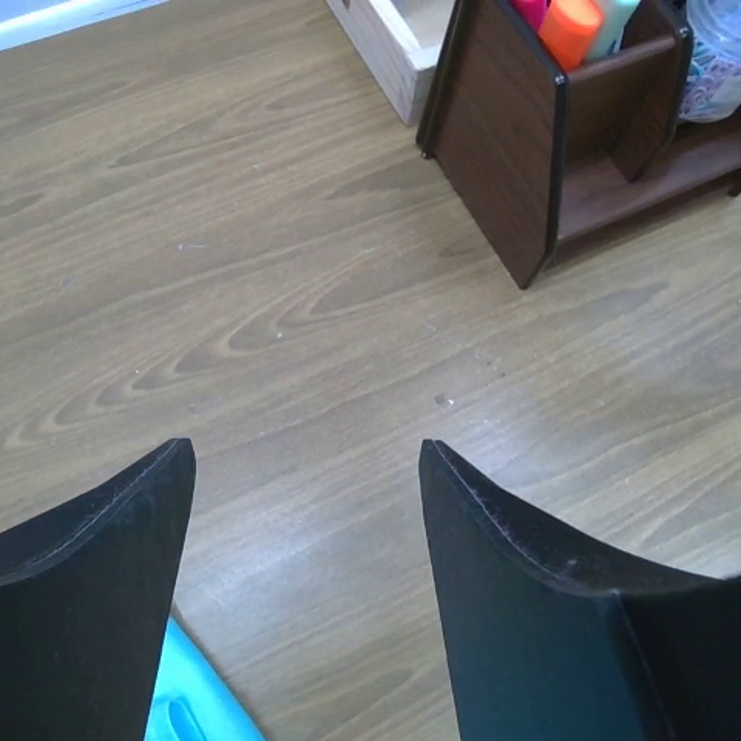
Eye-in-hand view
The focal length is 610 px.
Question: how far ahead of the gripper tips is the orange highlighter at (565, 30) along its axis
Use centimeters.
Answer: 22.6 cm along the approach axis.

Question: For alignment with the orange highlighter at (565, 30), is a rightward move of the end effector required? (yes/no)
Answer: Yes.

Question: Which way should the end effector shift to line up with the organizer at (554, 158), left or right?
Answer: Easy: right.

